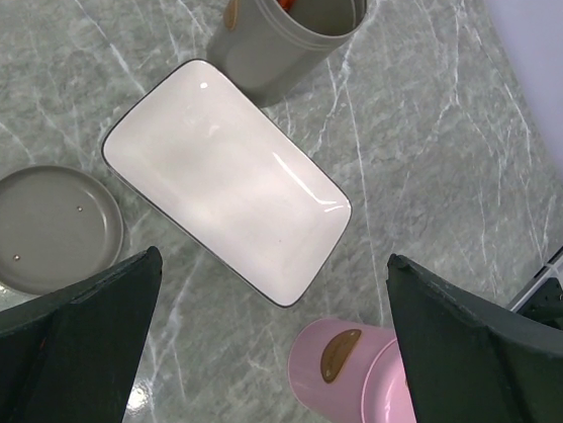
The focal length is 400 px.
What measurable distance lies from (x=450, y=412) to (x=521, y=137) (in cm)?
73.5

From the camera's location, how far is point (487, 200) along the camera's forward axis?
24.62 inches

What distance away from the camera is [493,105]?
66.8 cm

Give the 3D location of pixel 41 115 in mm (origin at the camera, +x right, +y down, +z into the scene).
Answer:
(-221, -88, 366)

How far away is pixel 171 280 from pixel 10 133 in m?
0.196

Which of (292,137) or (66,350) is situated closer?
(66,350)

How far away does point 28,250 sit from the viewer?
13.22 inches

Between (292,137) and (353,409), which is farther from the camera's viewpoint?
(292,137)

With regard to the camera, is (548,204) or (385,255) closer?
(385,255)

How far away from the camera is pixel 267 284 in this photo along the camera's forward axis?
0.409m

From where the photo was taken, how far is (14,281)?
0.322m

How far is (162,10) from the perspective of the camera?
1.415 ft

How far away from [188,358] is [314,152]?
0.906ft

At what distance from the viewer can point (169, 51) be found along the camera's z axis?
428mm

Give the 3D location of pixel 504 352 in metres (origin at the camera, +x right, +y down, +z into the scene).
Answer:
(0.039, 0.025, 0.068)

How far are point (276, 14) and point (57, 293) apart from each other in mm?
285

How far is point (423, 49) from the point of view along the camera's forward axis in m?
0.608

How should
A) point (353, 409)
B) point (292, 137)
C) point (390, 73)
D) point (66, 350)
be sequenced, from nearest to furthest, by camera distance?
1. point (66, 350)
2. point (353, 409)
3. point (292, 137)
4. point (390, 73)

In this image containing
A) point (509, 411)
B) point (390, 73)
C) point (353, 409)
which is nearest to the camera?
point (509, 411)

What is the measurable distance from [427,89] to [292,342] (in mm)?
423

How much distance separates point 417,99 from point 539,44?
0.318 meters

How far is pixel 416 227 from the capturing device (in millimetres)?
550

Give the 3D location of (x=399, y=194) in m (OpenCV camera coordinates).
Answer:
(0.164, -0.023, 0.544)
